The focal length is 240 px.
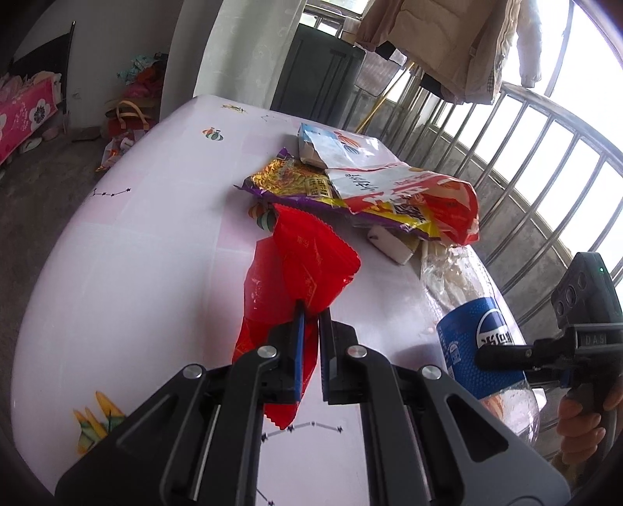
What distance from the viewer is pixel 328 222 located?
0.274 m

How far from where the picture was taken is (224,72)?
667 millimetres

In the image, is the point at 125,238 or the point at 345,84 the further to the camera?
the point at 345,84

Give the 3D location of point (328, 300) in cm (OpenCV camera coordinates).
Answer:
(0.7, 2.4, 10.7)

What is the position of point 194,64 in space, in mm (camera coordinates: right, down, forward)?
(-405, -635, 563)

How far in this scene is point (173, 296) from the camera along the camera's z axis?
0.146 metres

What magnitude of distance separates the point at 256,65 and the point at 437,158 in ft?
3.543

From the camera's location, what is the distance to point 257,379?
0.203 feet

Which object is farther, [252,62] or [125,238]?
[252,62]

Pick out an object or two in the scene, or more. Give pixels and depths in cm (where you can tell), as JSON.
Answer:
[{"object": "red plastic wrapper", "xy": [304, 269], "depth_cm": 11.0}, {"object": "pink table", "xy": [136, 234], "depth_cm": 16.5}, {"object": "metal railing", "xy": [545, 187]}, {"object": "dark cabinet", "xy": [315, 74], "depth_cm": 83.7}]

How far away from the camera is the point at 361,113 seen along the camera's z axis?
152.6 cm

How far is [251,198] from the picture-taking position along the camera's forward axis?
0.840 feet

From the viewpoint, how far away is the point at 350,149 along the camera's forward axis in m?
0.508

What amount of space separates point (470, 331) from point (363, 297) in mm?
101

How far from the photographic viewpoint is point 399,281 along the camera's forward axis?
243 millimetres

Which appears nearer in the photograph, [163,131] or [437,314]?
[437,314]

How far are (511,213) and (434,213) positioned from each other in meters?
0.892

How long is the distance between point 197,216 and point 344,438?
21.9 cm
